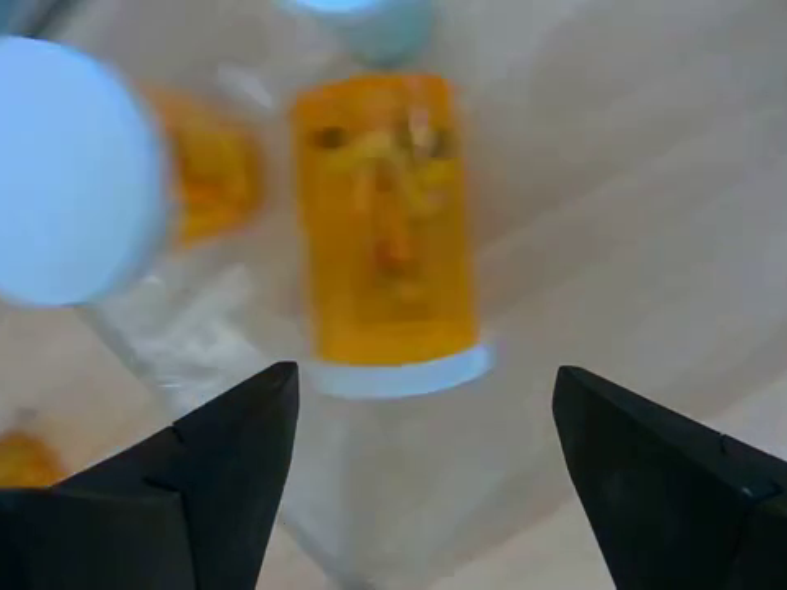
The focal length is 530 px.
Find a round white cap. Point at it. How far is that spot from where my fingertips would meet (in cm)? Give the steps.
Where the fingertips would meet: at (429, 392), depth ≈ 11.0 cm
Round white cap: at (31, 154), depth ≈ 8.7 cm
Ahead = object depth − fingertip depth = 8.7 − 11.0 = -2.3 cm
Right of the fingertips ≈ -6.8 cm
Down from the fingertips ≈ -4.3 cm
Distance = √(ahead² + right² + down²) = √((-2.3)² + (-6.8)² + (-4.3)²) = 8.4 cm
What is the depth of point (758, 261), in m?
0.140
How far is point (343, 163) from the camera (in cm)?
13.6
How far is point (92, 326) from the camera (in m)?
0.220
